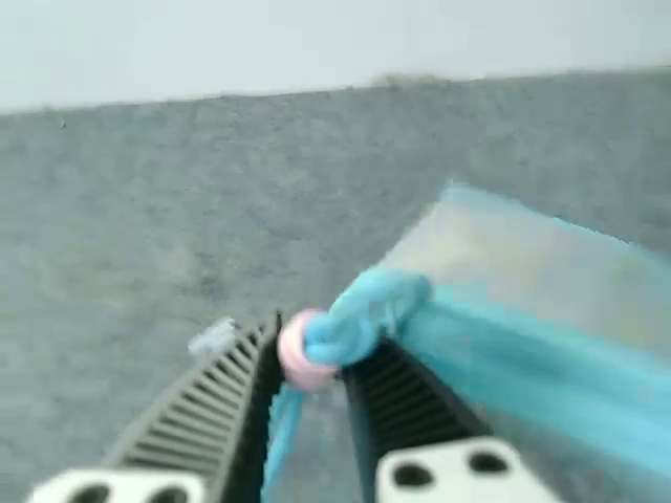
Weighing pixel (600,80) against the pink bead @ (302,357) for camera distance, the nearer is the pink bead @ (302,357).
